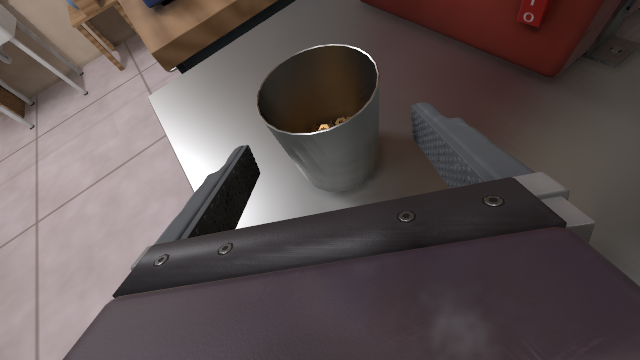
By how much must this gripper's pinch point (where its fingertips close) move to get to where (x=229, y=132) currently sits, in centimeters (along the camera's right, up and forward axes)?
(-10.9, 2.7, 11.7)

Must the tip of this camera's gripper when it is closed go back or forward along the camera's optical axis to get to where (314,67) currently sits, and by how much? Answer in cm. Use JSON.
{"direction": "forward", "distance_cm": 2.5}

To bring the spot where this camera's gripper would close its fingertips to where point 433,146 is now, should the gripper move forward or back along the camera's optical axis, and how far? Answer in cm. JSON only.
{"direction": "back", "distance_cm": 4.8}

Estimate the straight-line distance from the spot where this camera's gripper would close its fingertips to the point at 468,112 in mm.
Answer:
140

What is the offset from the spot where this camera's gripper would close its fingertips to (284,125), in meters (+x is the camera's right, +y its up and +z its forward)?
(-0.036, 0.019, 0.036)

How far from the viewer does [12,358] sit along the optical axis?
3.923 ft

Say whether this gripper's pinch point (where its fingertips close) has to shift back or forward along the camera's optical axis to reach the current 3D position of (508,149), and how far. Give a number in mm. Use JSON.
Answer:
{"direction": "forward", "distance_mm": 26}

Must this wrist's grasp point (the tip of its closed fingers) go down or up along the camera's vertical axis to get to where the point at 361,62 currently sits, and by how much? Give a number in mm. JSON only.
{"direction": "up", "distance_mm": 57}

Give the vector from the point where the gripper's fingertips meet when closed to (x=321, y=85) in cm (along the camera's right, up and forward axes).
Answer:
(-0.6, 5.2, 3.8)

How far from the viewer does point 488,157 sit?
9.8 centimetres

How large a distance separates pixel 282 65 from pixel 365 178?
11.0 centimetres

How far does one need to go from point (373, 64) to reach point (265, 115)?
80 mm

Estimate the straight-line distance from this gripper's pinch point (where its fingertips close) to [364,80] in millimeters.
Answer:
56

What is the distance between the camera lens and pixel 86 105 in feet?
7.17

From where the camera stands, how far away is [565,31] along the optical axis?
198mm

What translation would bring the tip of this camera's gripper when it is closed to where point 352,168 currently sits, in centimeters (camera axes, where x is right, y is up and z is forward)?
(1.7, -1.8, 1.5)

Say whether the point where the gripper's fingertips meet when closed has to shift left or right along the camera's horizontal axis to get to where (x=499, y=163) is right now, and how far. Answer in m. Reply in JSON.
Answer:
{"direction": "right", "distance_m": 0.056}

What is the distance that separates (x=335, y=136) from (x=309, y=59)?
0.08m

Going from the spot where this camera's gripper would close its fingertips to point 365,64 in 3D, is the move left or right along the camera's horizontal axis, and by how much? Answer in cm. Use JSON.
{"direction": "right", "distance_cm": 2.5}

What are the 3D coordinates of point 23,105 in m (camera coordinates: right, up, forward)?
(-2.732, 0.686, 2.449)
